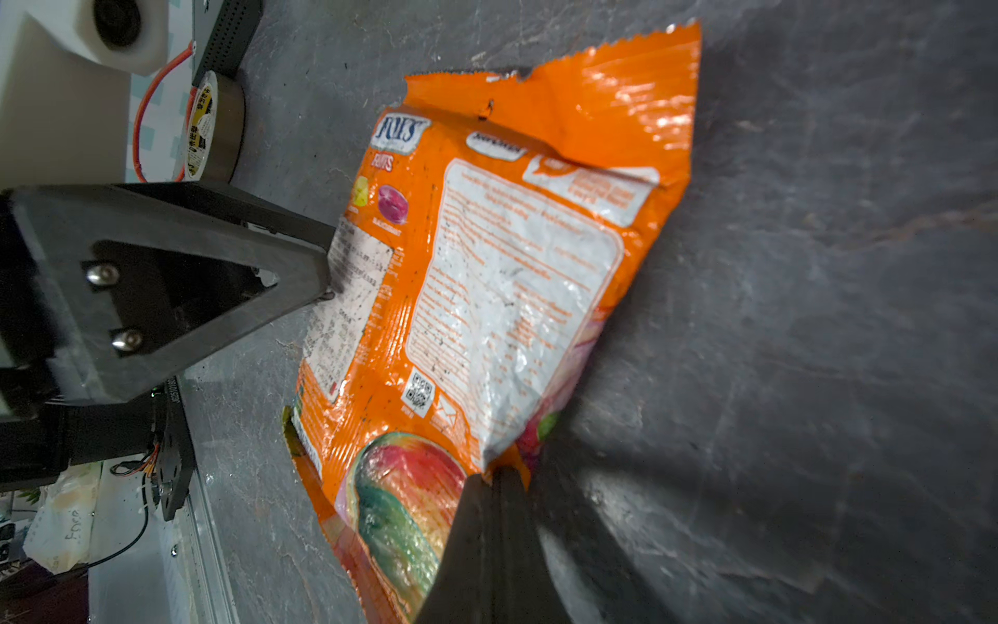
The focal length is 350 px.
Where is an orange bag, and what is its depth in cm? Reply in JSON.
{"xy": [521, 185], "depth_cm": 8.9}
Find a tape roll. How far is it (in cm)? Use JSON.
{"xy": [213, 128], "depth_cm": 29.2}
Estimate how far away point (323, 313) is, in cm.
14.9
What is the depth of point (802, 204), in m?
0.073
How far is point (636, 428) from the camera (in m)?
0.090
